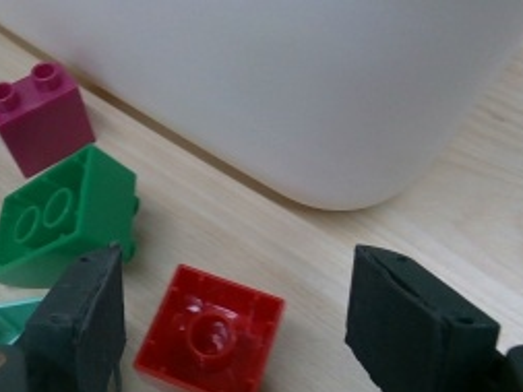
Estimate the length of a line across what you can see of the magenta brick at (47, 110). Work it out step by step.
Actual size ≈ 3.1 cm
Edge pixels: (2, 136), (80, 93)
Apparent size = √((80 − 2)² + (136 − 93)²) = 89 px
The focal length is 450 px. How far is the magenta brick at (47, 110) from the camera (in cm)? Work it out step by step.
Distance from the camera = focal length × actual size ÷ apparent size = 450 × 3.1 ÷ 89 = 15.7 cm
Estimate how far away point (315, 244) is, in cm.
15.6
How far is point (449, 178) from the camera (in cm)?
16.7
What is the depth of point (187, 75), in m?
0.138
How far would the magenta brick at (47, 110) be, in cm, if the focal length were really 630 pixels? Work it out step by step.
Distance from the camera = focal length × actual size ÷ apparent size = 630 × 3.1 ÷ 89 = 21.9 cm
